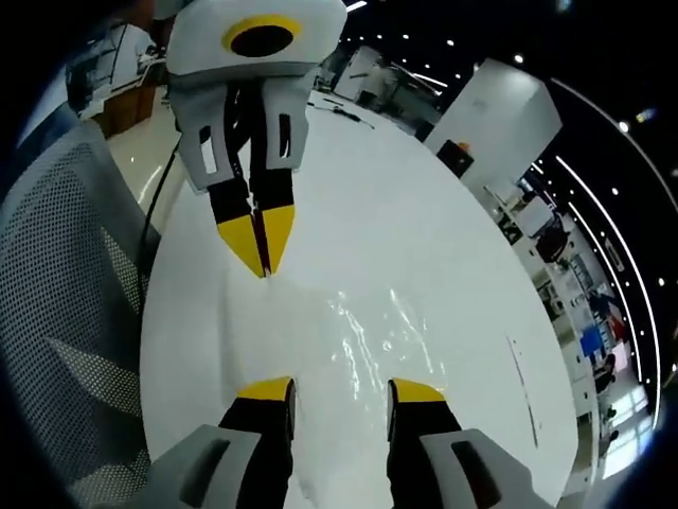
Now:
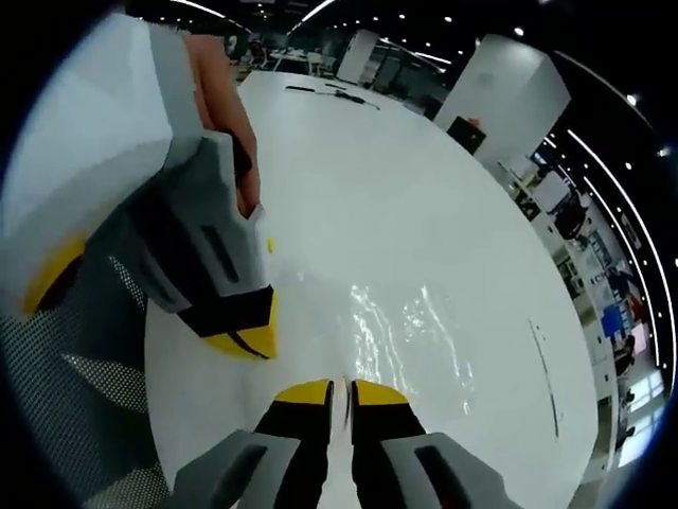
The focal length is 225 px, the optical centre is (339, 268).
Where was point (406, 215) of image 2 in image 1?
[388, 232]
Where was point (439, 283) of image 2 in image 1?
[415, 297]
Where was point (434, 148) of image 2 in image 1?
[422, 170]
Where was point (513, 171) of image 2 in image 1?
[498, 195]
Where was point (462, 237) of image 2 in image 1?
[441, 255]
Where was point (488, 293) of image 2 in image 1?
[464, 309]
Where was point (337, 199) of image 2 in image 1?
[324, 212]
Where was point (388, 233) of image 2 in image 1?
[370, 247]
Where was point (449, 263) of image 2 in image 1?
[427, 279]
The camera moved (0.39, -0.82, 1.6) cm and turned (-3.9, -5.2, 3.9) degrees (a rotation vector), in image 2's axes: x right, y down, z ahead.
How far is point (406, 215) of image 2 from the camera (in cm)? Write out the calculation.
Match in image 1: (388, 232)
Lens distortion: small
Corrected for the turn = (388, 232) rotated by (3.9, 5.2, -3.9) degrees = (408, 211)
Disparity in y = 211 − 215 = -4 px, too small to triangulate
Depth by eye ≈ 35.5 cm
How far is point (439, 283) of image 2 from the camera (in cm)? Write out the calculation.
Match in image 1: (415, 297)
Lens distortion: too large to triangulate
Depth by eye ≈ 29.2 cm
